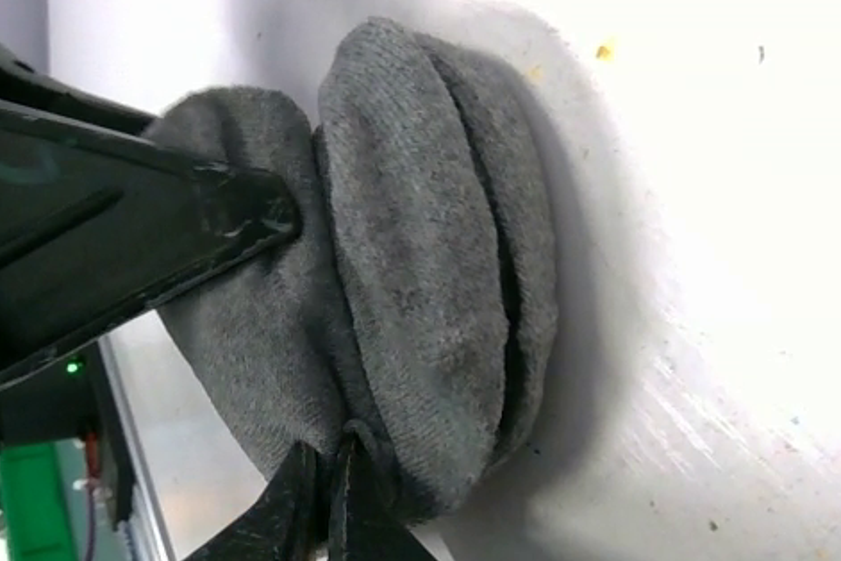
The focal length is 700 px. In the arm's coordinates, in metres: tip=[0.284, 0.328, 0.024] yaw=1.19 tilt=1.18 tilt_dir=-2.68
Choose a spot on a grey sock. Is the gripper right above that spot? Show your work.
Grey sock: pixel (404, 320)
Going straight down, the gripper lands at: (386, 449)
Offset right in the picture ≈ 0.033 m
Offset up in the picture ≈ 0.034 m
Picture right, in the arm's axes = (cos(yaw), sin(yaw)) = (cos(1.19), sin(1.19)) = (0.372, 0.928)
Picture up, in the arm's axes = (-sin(yaw), cos(yaw)) = (-0.928, 0.372)
Move = offset right × picture right + offset up × picture up = 0.033 × (0.372, 0.928) + 0.034 × (-0.928, 0.372) = (-0.019, 0.043) m
New position = tip + move = (0.284, 0.328) + (-0.019, 0.043) = (0.265, 0.371) m
Length of the move = √((-0.019)² + 0.043²) = 0.047 m
Lined up (within 0.02 m)? 0.047 ≥ 0.02, so no
